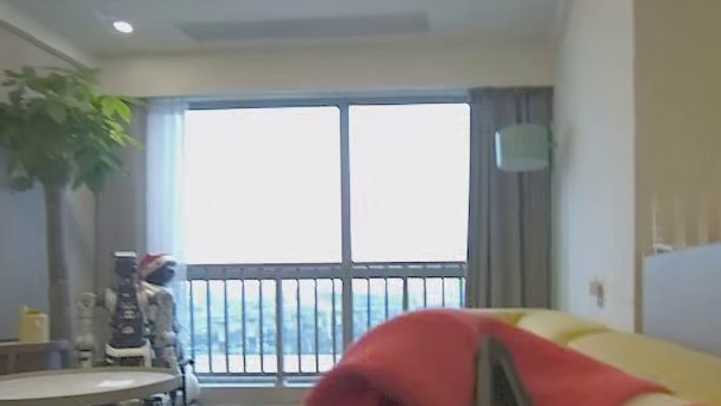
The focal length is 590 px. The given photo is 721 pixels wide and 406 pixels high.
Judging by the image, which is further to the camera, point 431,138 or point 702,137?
point 431,138

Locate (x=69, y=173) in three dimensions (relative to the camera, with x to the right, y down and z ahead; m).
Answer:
(-1.500, -0.144, 3.387)

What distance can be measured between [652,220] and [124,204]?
3.365 meters

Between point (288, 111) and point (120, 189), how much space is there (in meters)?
1.180

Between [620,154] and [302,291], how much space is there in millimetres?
2504

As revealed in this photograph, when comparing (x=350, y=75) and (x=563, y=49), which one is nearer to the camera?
(x=563, y=49)

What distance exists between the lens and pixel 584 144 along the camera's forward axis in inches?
100.95

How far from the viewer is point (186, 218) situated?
4.188 metres

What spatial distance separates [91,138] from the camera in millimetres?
3377

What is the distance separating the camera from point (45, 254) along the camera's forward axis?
11.663ft

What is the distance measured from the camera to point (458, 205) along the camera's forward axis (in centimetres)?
380.3

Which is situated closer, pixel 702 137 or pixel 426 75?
pixel 702 137

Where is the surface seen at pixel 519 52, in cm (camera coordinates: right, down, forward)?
(96.4, -90.4, 359.1)

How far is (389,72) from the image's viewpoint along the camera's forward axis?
3.754 metres

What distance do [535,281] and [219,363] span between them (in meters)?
2.134

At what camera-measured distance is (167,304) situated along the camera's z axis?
305.3cm

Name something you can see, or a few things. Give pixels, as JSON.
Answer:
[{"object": "garment", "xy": [405, 389]}]

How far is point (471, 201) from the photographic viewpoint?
360.6 cm
